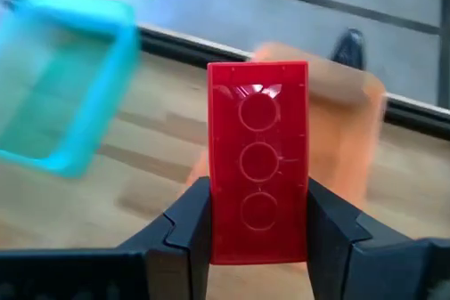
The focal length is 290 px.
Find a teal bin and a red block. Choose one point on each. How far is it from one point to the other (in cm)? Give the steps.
Teal bin: pixel (27, 102), depth: about 32.9 cm
Red block: pixel (258, 142), depth: about 8.9 cm
Difference across the image: about 24.2 cm
Depth difference = 32.9 - 8.9 = 24.0 cm
Straight-line distance = sqrt(difference across the image^2 + depth difference^2) = sqrt(24.2^2 + 24.0^2) = 34.1 cm
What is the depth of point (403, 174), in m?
0.301
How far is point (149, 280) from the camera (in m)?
0.041
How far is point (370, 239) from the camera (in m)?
0.063
